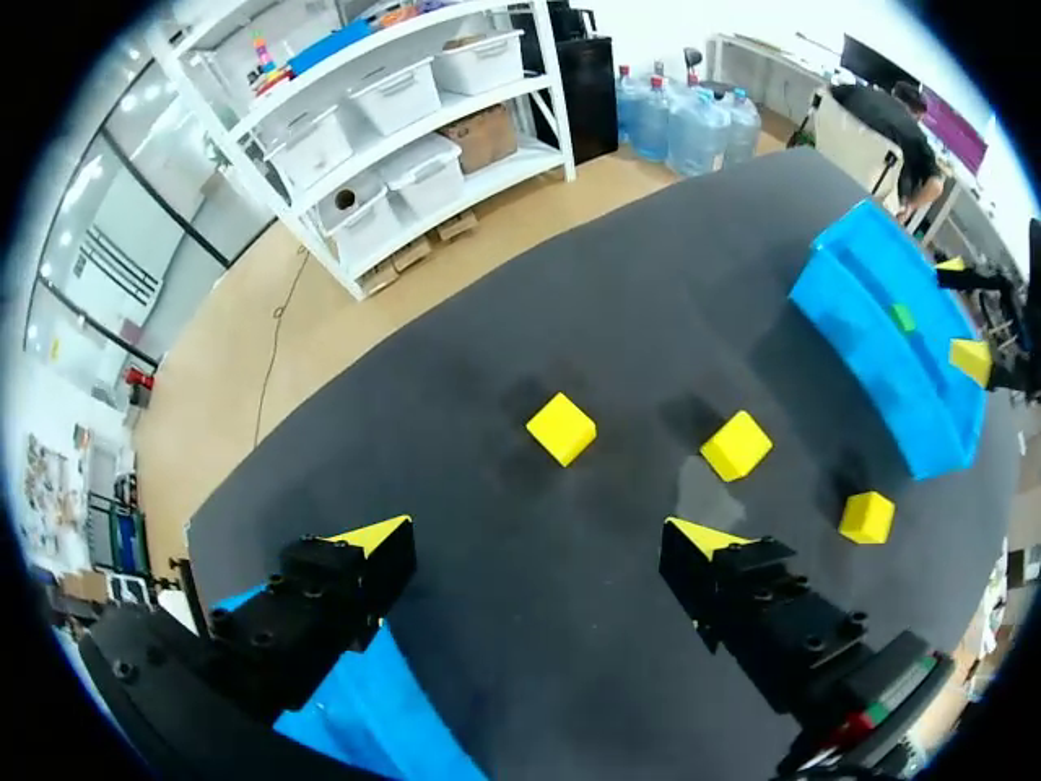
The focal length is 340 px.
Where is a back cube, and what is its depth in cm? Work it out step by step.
Pixel: (561, 430)
Opposite edges: (544, 448), (582, 410)
Size in the image = √((582 − 544)² + (448 − 410)²) = 54 px
Real size ≈ 3.2 cm
Depth = focal length × real size / size in the image = 340 × 3.2 / 54 = 20.1 cm
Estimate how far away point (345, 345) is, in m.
1.248
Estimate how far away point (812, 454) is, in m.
0.192
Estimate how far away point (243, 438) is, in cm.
119.6
